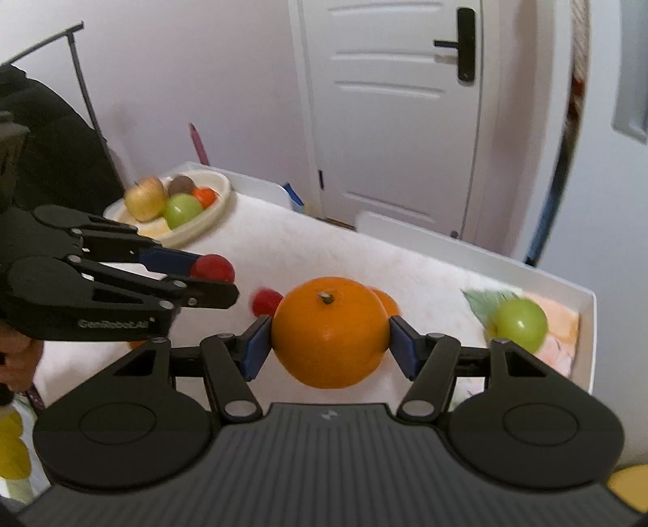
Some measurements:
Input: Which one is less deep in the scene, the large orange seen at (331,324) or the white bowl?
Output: large orange
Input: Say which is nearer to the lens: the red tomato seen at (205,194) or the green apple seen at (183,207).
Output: green apple
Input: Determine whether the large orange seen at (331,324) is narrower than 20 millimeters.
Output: nope
